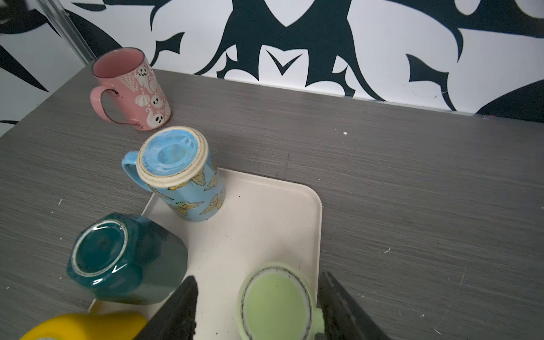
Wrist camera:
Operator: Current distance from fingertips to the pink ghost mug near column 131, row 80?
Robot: 36.2cm
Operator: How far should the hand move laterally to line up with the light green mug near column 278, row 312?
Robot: 1.7cm to the right
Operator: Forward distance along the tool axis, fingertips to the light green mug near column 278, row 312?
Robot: 2.7cm
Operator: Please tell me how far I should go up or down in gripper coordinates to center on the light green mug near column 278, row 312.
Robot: 7.6cm down
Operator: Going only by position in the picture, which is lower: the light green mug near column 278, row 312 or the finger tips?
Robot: the light green mug near column 278, row 312
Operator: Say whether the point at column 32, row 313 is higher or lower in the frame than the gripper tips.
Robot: lower
